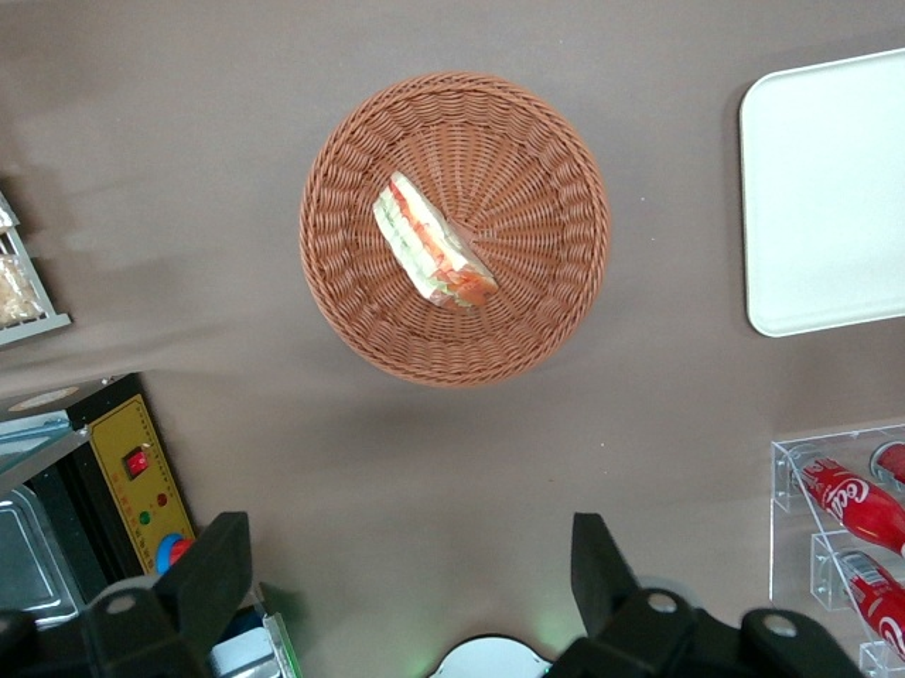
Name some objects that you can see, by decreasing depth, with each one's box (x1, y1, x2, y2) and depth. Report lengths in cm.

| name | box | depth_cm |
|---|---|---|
| clear acrylic rack | [769, 425, 905, 678] | 66.6 |
| plastic wrapped bread | [0, 256, 44, 328] | 57.6 |
| gray wire rack | [0, 194, 71, 346] | 55.7 |
| white tray | [741, 49, 905, 336] | 54.7 |
| brown wicker basket | [300, 72, 609, 386] | 54.7 |
| red soda bottle | [800, 458, 905, 557] | 52.3 |
| plastic wrapped bread | [373, 172, 498, 309] | 45.6 |

